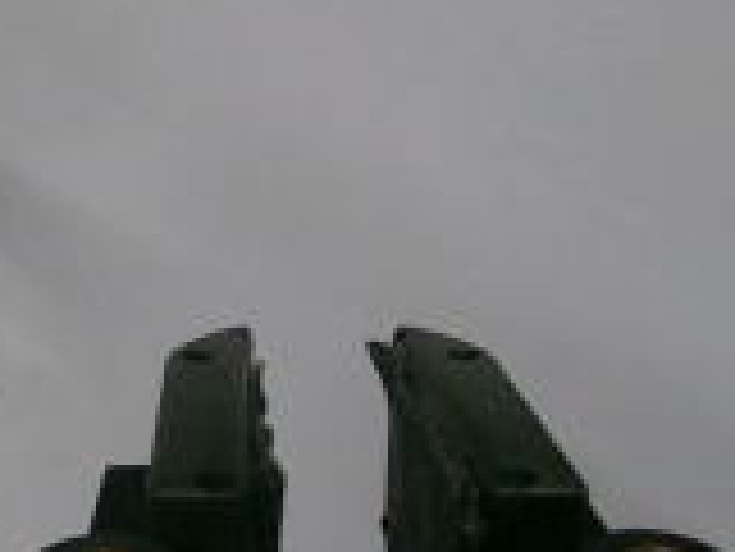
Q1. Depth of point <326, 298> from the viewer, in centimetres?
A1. 22.9 cm.

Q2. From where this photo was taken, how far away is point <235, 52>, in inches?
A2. 10.5 in.

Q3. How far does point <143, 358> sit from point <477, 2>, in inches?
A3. 5.3 in.

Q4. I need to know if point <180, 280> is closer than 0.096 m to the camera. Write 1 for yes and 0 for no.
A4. 0

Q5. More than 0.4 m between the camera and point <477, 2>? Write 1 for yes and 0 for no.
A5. 0

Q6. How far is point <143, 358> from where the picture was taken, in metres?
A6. 0.220 m.

